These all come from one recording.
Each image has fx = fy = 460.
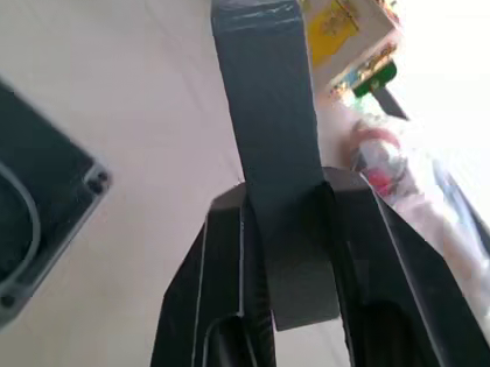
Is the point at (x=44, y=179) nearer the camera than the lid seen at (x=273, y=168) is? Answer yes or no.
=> No.
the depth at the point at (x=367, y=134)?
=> Roughly 51.0 centimetres.
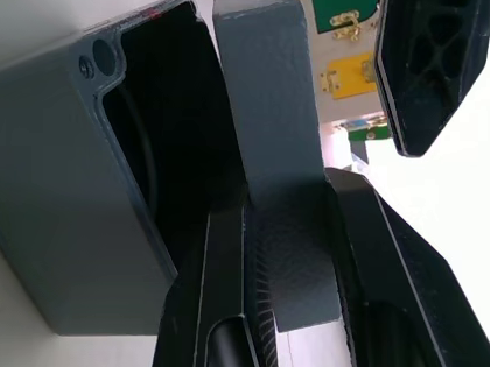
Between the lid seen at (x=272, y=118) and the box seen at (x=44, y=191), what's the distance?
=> Roughly 5.2 centimetres.
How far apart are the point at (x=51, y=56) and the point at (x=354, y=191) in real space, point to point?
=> Roughly 6.1 centimetres.
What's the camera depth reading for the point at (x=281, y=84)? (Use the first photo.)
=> Roughly 8.2 centimetres.
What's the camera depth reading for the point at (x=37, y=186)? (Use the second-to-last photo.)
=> Roughly 18.6 centimetres.
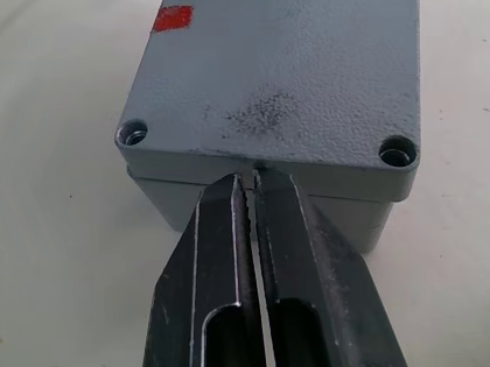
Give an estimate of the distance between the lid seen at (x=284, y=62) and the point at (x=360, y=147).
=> Roughly 2.9 centimetres.
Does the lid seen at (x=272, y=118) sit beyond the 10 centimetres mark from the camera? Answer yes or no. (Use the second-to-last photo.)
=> No.
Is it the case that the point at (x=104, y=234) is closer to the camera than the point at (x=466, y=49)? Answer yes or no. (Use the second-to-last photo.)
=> Yes.
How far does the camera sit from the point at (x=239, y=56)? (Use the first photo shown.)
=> Roughly 8.0 centimetres.
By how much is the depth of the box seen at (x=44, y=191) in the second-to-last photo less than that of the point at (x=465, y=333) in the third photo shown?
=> 3.5 centimetres.
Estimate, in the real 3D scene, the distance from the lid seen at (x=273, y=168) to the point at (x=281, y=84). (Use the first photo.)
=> Roughly 1.5 centimetres.
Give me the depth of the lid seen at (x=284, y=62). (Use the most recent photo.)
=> Roughly 10.8 centimetres.
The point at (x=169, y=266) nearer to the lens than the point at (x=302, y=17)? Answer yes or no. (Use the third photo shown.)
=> Yes.
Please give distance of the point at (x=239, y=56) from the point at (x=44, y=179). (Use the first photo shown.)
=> Roughly 13.4 centimetres.
